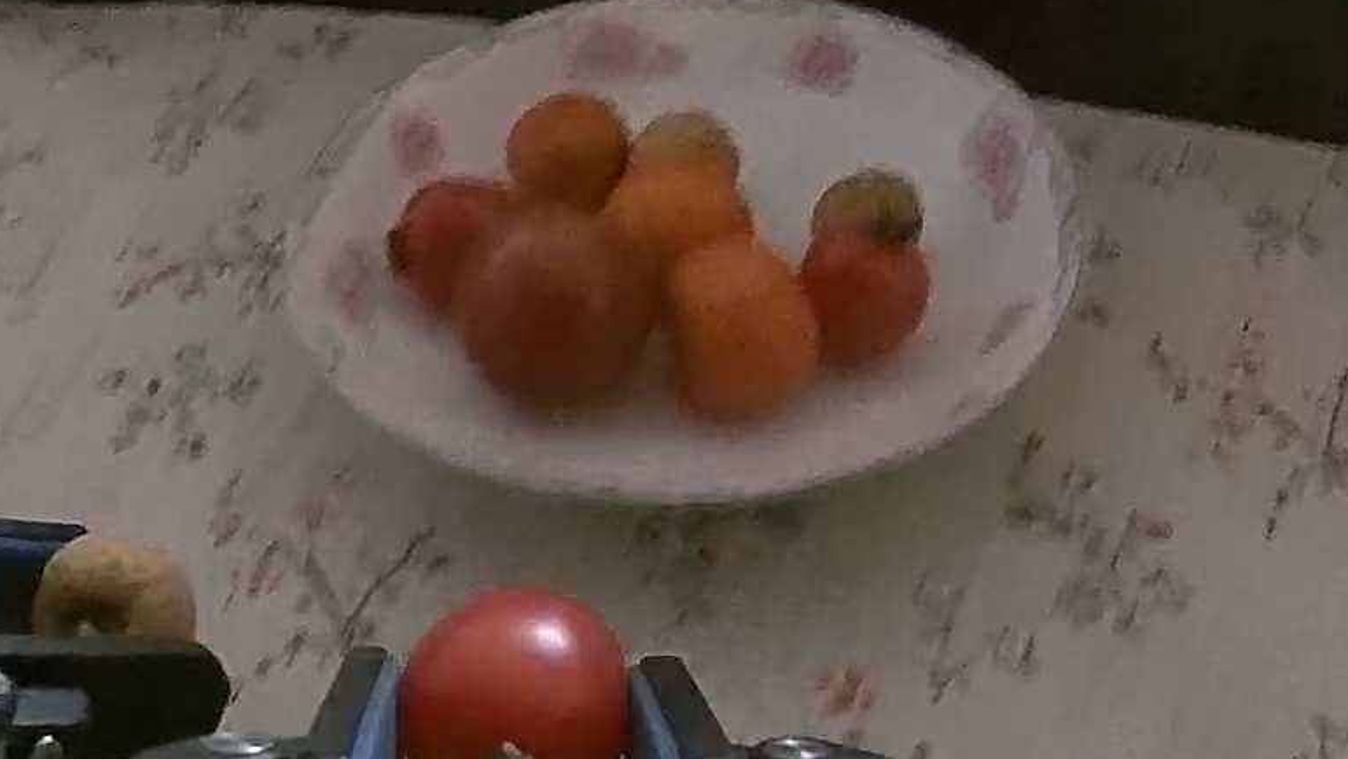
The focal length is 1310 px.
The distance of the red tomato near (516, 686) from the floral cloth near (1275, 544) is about 18.5 centimetres.
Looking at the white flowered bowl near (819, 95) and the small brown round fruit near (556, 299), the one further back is the white flowered bowl.
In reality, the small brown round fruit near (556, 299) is 4.0 centimetres wide.
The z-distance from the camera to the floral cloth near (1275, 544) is 23.3 centimetres.
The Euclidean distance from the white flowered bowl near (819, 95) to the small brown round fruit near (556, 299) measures 12.2 centimetres.
